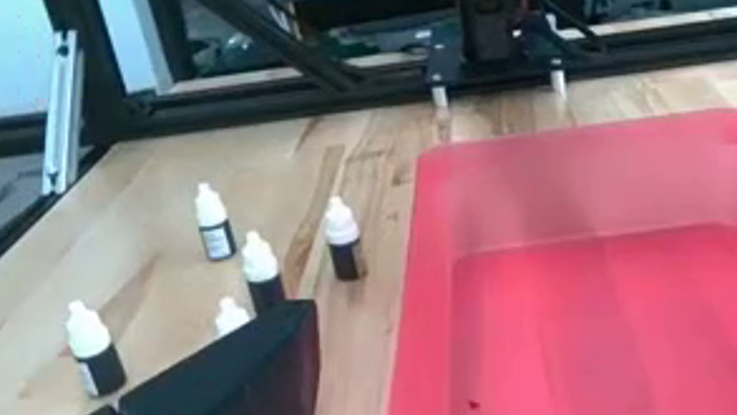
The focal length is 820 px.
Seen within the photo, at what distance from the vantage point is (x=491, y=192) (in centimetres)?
45.7

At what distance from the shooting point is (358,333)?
0.423 m

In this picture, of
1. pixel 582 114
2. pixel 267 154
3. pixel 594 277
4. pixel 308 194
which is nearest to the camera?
pixel 594 277

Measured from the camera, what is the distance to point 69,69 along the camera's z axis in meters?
0.746

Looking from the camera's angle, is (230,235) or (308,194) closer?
(230,235)

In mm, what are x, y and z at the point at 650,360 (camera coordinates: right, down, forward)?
(127, 69, 355)

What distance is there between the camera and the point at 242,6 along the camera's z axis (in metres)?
0.731

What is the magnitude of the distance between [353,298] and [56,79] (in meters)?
0.424

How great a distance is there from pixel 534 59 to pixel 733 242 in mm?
336

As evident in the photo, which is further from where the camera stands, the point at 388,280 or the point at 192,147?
the point at 192,147

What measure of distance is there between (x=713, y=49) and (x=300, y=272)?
1.474 ft

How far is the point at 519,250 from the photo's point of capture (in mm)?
467

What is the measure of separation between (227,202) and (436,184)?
0.693ft

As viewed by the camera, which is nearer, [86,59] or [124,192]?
[124,192]

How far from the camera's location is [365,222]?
53.8 centimetres

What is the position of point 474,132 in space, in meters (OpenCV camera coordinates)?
(0.086, -0.060, 0.648)

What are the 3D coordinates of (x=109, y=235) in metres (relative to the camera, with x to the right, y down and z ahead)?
(-0.179, 0.019, 0.600)

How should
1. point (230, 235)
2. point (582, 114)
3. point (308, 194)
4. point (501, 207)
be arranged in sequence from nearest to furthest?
1. point (501, 207)
2. point (230, 235)
3. point (308, 194)
4. point (582, 114)

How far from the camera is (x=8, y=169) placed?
78.4 centimetres

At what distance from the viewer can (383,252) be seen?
0.497 meters

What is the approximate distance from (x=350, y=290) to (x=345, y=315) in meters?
0.026

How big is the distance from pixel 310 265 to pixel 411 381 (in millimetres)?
209

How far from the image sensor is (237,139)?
74.3 cm
